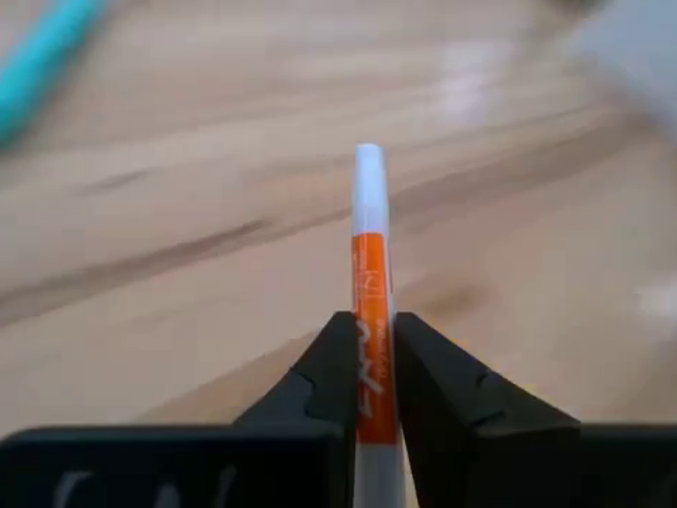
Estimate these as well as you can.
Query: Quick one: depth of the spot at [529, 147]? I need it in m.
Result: 0.300 m
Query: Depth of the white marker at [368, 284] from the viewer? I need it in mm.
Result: 107 mm
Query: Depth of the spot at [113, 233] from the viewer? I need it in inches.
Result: 6.7 in
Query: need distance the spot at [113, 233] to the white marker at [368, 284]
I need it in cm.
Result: 11.2 cm
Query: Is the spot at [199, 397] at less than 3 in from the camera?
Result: no
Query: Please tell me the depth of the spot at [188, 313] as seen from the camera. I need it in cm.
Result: 16.1 cm
